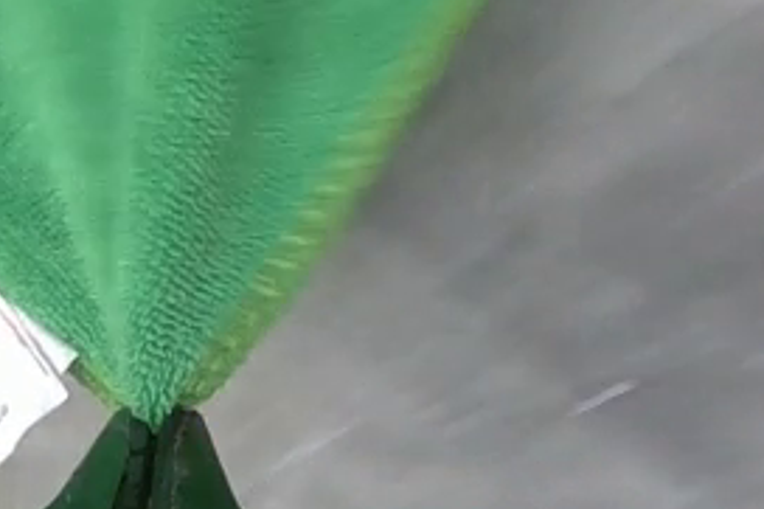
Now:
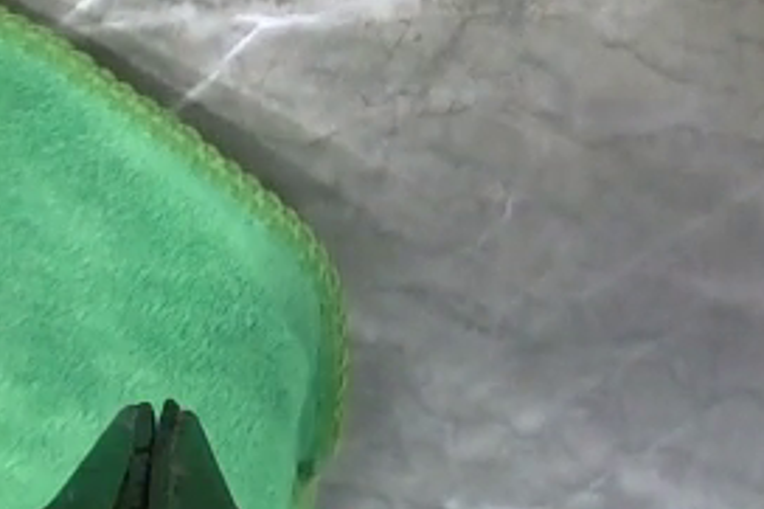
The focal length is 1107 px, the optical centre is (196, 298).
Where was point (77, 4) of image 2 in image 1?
out of view
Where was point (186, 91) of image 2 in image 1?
out of view
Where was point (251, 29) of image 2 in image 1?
out of view
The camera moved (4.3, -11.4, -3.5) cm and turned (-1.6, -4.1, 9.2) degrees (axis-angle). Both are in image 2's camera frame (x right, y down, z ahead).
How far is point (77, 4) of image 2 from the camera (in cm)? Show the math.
In image 1: out of view, so can't triangulate
Depth by eye ≈ 15.9 cm
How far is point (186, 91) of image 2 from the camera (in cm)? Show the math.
In image 1: out of view, so can't triangulate
Depth by eye ≈ 16.4 cm
